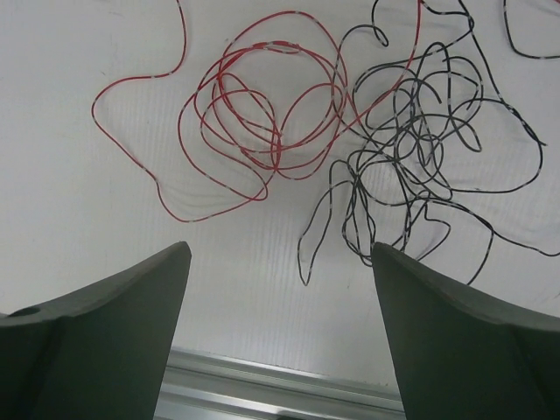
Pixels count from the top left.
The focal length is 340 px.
[request] How far is the spot at [223, 150] from where the picture was taken in inches? Return JSON.
[reply] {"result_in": 10.3}
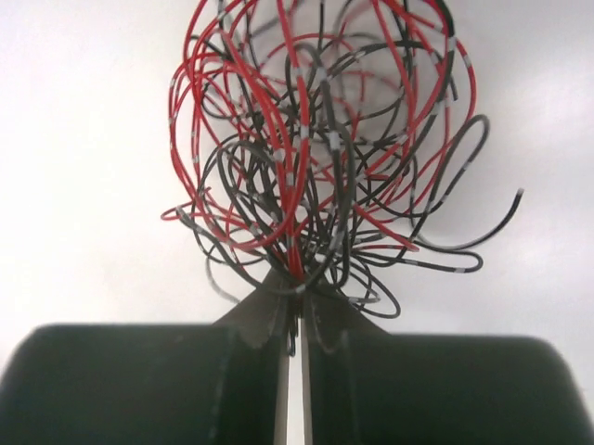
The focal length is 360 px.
[request] How far is the spot at [69, 120] from where the picture was taken in inches? Return JSON.
[reply] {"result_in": 9.3}
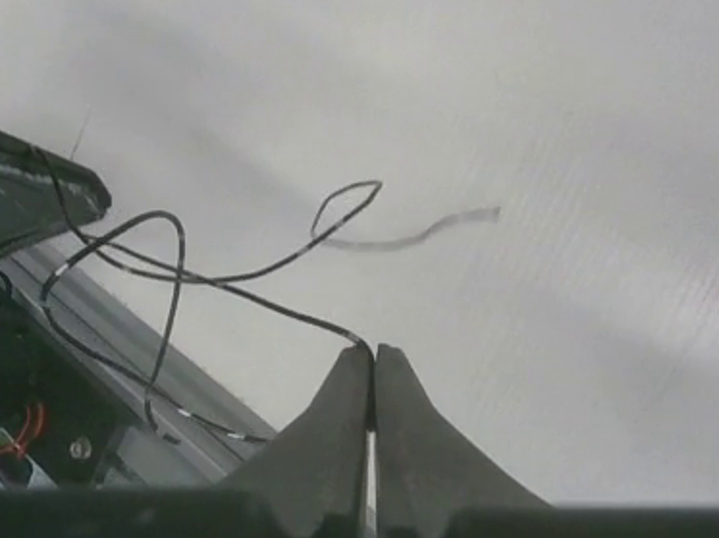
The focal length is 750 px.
[request] How far is the spot at [313, 201] from where the picture was taken in inches? Return JSON.
[reply] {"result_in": 15.8}
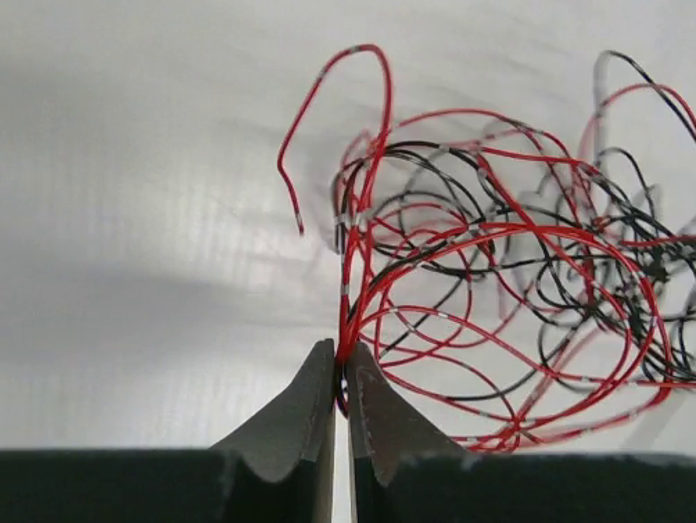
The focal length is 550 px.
[request] How far is the spot at [580, 444] from where the picture was taken in inches? Return JSON.
[reply] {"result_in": 11.0}
